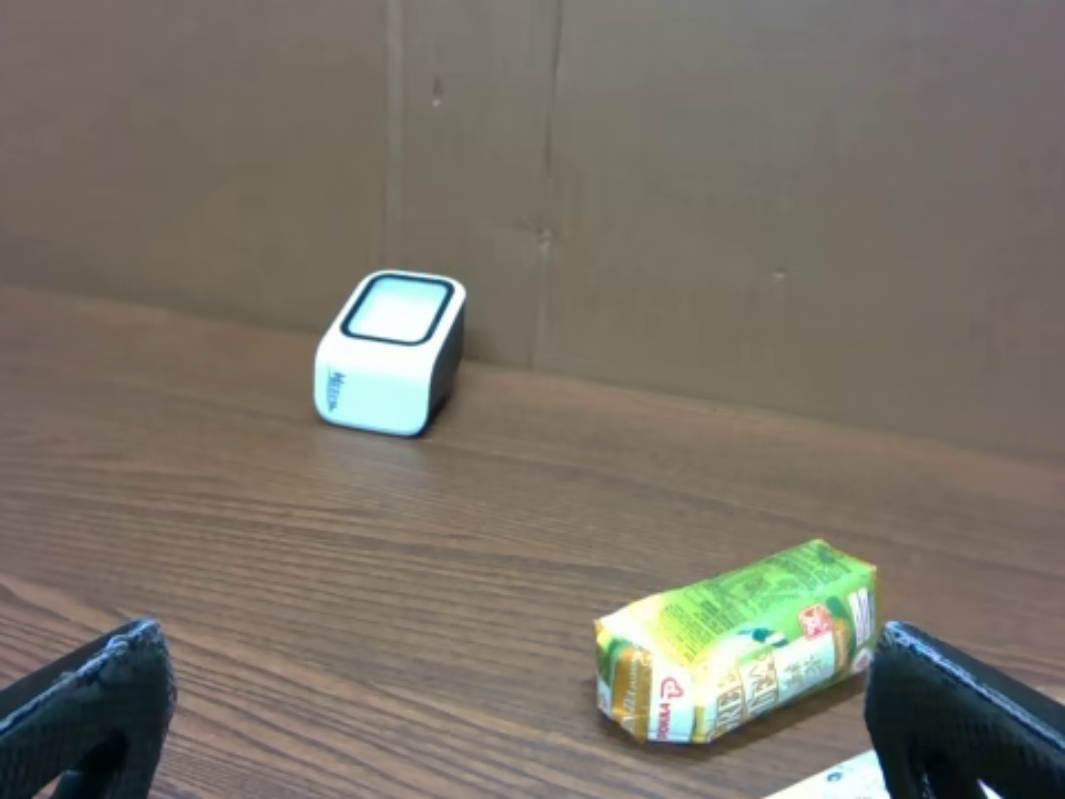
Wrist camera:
Is the packet more than 0.1 m in width?
no
Check the length of the packet.
About 0.131 m.
